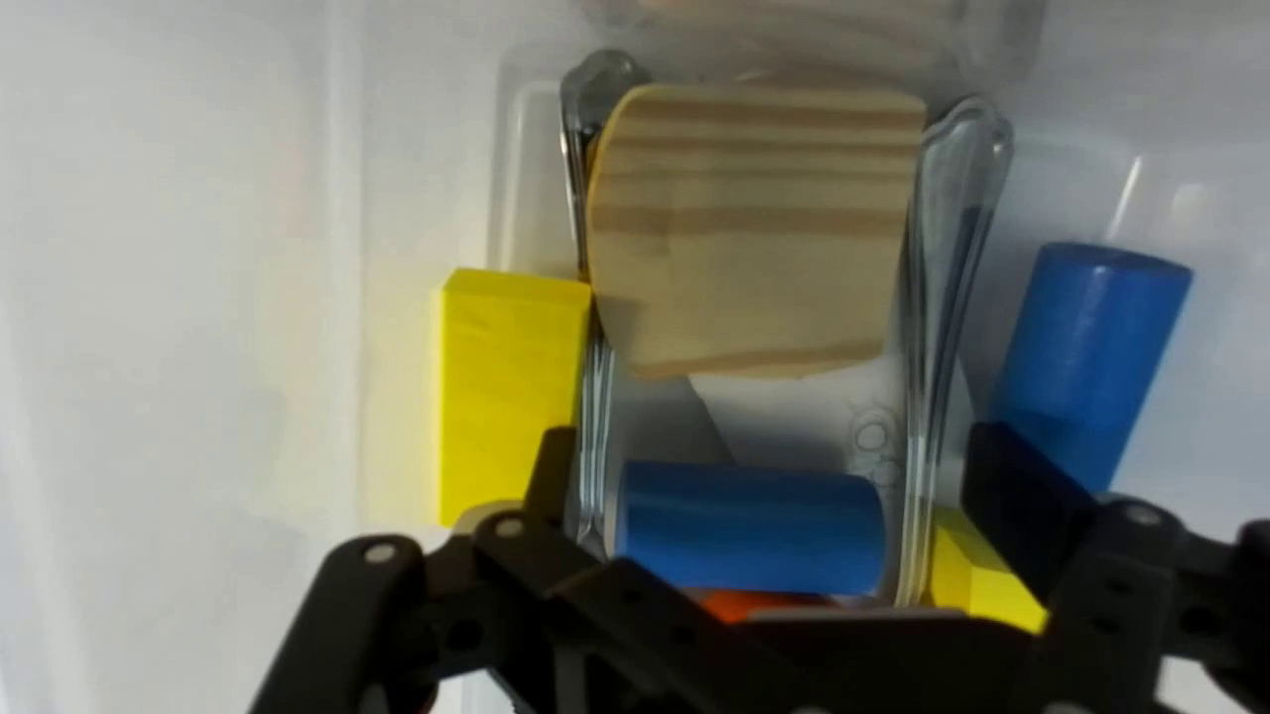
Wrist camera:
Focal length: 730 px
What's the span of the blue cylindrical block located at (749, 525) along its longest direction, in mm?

61 millimeters

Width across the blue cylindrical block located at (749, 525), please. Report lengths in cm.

2.9 centimeters

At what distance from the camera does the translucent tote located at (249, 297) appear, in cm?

16.8 centimeters

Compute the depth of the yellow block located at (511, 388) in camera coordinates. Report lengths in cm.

15.5 centimeters

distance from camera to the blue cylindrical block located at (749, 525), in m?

0.166 meters

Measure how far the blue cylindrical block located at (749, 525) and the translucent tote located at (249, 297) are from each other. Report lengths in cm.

12.6 centimeters

